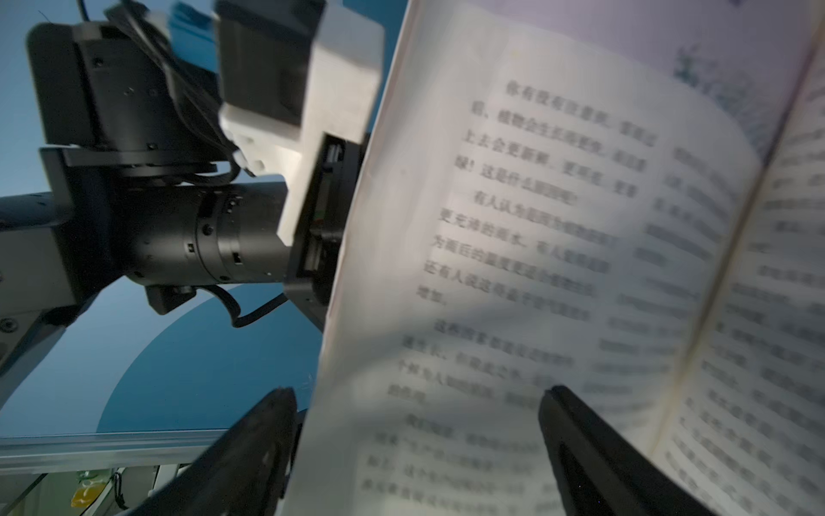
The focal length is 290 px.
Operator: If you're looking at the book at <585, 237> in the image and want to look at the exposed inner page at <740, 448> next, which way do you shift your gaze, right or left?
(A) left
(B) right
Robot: B
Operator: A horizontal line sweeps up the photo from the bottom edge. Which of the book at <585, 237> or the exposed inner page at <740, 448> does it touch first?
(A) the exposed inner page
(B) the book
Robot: A
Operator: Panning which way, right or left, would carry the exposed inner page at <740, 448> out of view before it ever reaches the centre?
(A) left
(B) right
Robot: A
